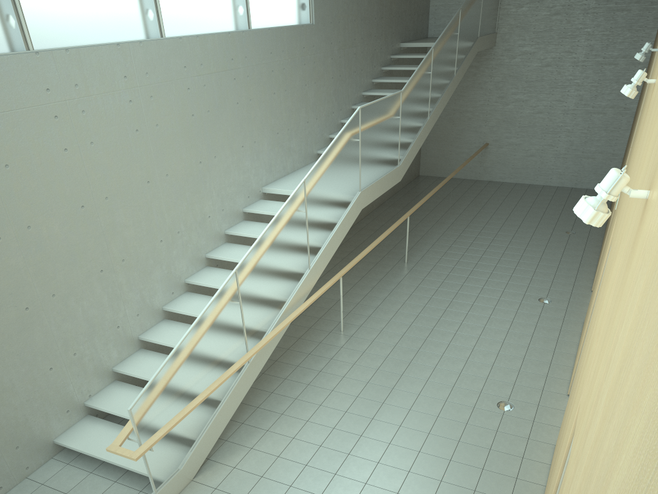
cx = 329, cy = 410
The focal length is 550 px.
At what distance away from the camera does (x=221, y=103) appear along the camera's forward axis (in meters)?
6.76

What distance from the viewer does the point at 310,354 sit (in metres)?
7.21

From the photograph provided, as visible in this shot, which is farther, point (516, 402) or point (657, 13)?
point (657, 13)

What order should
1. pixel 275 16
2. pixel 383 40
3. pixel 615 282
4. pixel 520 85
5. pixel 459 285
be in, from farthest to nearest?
pixel 520 85 → pixel 383 40 → pixel 459 285 → pixel 275 16 → pixel 615 282

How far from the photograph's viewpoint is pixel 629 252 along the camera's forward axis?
2.02 metres

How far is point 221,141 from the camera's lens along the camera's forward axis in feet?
22.8

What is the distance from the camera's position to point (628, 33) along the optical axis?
434 inches

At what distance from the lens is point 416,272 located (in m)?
9.25

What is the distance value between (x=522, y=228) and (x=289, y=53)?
18.2 ft

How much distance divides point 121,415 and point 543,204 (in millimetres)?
10365

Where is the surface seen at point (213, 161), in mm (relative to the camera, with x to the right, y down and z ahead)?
(-1462, -3132, 6879)

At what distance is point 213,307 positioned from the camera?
5.04 m

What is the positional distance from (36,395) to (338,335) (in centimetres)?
385

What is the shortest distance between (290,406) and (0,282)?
3.04 m

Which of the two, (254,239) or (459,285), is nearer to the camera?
(254,239)

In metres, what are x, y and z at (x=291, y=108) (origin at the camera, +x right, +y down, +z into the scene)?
(-0.56, -4.53, 8.19)

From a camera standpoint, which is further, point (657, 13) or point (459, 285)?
point (657, 13)

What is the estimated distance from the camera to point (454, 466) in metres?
5.39

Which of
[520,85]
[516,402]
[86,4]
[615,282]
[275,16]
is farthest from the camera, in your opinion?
[520,85]

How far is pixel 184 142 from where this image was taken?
6.35m

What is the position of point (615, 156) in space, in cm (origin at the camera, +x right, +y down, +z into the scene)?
(644, -569, 1225)

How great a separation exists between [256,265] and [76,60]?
235 cm

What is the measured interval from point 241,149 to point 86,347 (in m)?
3.54
